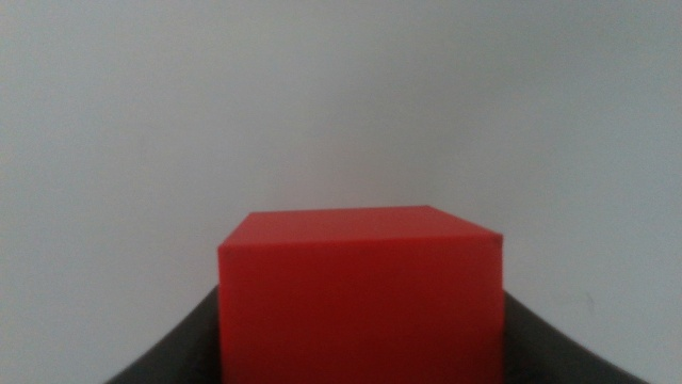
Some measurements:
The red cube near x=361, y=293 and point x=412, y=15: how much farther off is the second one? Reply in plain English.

Around 8.0cm, I think.

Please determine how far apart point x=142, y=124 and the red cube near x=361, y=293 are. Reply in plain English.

I get 11.4cm.

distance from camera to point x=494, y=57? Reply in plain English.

Estimated at 17.6cm.

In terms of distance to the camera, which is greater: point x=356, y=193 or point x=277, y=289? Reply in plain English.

That would be point x=356, y=193.

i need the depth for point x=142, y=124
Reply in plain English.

Point x=142, y=124 sits about 16.8cm away.

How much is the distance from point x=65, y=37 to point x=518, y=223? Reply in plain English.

About 17.3cm.

